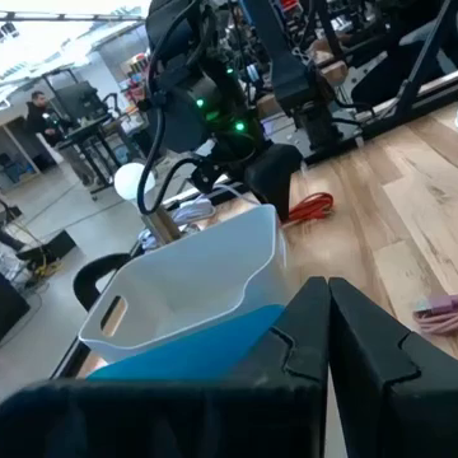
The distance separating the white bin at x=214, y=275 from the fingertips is 16 inches.
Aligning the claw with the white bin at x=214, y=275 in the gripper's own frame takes 4 inches to the left and 6 inches down.
